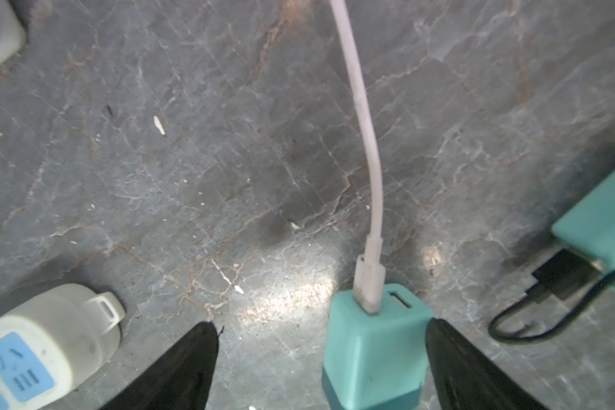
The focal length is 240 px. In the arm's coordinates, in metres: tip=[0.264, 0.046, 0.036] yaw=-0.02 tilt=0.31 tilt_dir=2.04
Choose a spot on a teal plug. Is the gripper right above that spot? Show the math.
Teal plug: pixel (374, 352)
Going straight down, the gripper lands at: (326, 287)
Gap right in the picture ≈ 0.022 m
Gap up in the picture ≈ -0.003 m
Picture right, in the arm's axes = (cos(yaw), sin(yaw)) = (cos(-0.02), sin(-0.02)) = (1.000, -0.020)
Picture up, in the arm's axes = (-sin(yaw), cos(yaw)) = (0.020, 1.000)
Move = gap right * picture right + gap up * picture up = 0.022 * (1.000, -0.020) + (-0.003) * (0.020, 1.000) = (0.022, -0.003) m
Goal = tip + move = (0.264, 0.046) + (0.022, -0.003) = (0.286, 0.043) m
Distance to move = sqrt(0.022^2 + (-0.003)^2) = 0.022 m
Lined up (within 0.02 m)? 0.022 >= 0.02, so no
